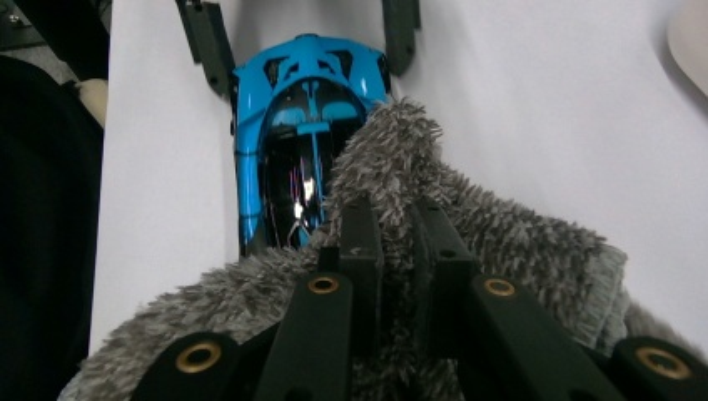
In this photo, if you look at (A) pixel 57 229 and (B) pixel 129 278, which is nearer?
(B) pixel 129 278

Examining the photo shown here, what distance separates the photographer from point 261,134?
0.466 feet

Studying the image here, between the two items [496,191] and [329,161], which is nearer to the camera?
[329,161]

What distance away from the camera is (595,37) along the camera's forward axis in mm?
180

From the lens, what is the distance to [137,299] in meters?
0.144

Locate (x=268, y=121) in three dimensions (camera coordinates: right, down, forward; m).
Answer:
(-0.034, -0.031, 0.143)

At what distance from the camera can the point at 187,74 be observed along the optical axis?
18.0 cm

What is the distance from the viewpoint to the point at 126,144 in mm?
168

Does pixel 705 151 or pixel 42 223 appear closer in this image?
pixel 705 151

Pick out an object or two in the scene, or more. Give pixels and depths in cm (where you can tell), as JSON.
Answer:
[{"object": "cloth", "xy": [501, 243]}, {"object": "car", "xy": [293, 142], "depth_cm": 13.9}]

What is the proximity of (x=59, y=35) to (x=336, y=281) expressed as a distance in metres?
0.504

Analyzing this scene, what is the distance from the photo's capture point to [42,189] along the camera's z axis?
0.748ft

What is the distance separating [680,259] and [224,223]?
18.4cm

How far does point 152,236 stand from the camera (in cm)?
15.2

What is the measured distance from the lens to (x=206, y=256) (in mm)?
149

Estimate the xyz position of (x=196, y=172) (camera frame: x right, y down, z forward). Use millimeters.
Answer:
(-70, -12, 162)

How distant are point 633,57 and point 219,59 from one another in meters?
0.193

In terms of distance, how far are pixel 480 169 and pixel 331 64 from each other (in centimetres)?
7.8
